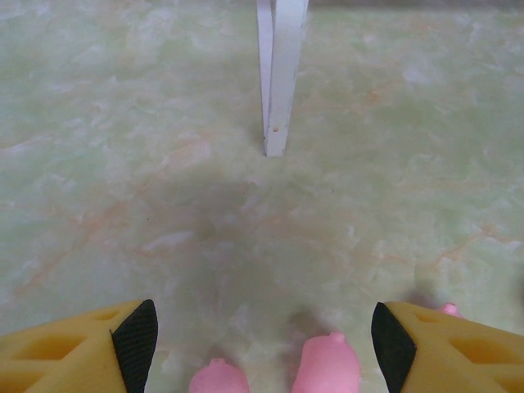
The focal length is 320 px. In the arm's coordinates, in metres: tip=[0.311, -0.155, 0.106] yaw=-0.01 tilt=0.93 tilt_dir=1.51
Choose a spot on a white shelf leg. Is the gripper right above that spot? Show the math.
White shelf leg: at (281, 29)
Spot straight below the gripper: (255, 316)
Error right in the image ~ 0.004 m
Error up in the image ~ 0.098 m
Image right, in the arm's axes = (cos(yaw), sin(yaw)) = (cos(-0.01), sin(-0.01)) = (1.000, -0.010)
Image up, in the arm's axes = (-sin(yaw), cos(yaw)) = (0.010, 1.000)
Move = error right * image right + error up * image up = 0.004 * (1.000, -0.010) + 0.098 * (0.010, 1.000) = (0.005, 0.098) m
Goal = tip + move = (0.311, -0.155) + (0.005, 0.098) = (0.316, -0.057) m
Length of the move = sqrt(0.005**2 + 0.098**2) = 0.098 m
Lined up (within 0.02 m)? 0.098 >= 0.02, so no
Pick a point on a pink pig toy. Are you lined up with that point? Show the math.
Pink pig toy: at (330, 366)
Spot straight below the gripper: (255, 316)
Error right in the image ~ 0.034 m
Error up in the image ~ -0.023 m
Image right, in the arm's axes = (cos(yaw), sin(yaw)) = (cos(-0.01), sin(-0.01)) = (1.000, -0.010)
Image up, in the arm's axes = (-sin(yaw), cos(yaw)) = (0.010, 1.000)
Move = error right * image right + error up * image up = 0.034 * (1.000, -0.010) + (-0.023) * (0.010, 1.000) = (0.034, -0.023) m
Goal = tip + move = (0.311, -0.155) + (0.034, -0.023) = (0.345, -0.178) m
Length of the move = sqrt(0.034**2 + (-0.023)**2) = 0.041 m
Lined up (within 0.02 m)? 0.041 >= 0.02, so no
